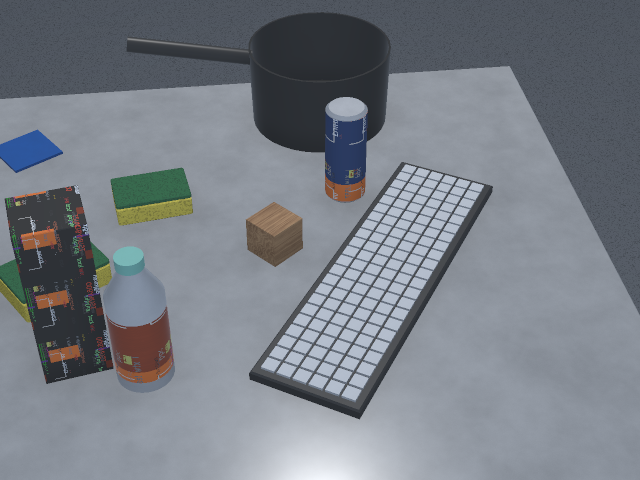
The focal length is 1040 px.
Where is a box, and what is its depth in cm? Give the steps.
Position in the image: (59, 282)
Endpoints: (23, 291), (96, 277)
Size in pixels = sqrt((96 - 23)^2 + (291 - 277)^2) = 74 px
True size ≈ 7.3 cm
Distance = focal length * true size / size in pixels = 1040 * 7.3 / 74 = 102.6 cm
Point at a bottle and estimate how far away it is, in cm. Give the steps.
Position in the image: (138, 324)
Endpoints: (108, 324), (167, 314)
Size in pixels = sqrt((167 - 108)^2 + (324 - 314)^2) = 60 px
True size ≈ 6.0 cm
Distance = focal length * true size / size in pixels = 1040 * 6.0 / 60 = 104.0 cm
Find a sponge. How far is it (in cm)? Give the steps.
Position in the image: (151, 196)
Endpoints: (114, 202), (189, 190)
Size in pixels = sqrt((189 - 114)^2 + (202 - 190)^2) = 76 px
True size ≈ 9.6 cm
Distance = focal length * true size / size in pixels = 1040 * 9.6 / 76 = 131.4 cm
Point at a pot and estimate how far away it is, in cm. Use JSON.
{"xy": [301, 58], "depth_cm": 157.0}
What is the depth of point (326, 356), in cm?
112.8
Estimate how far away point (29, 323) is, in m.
1.188
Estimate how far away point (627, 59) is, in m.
3.180
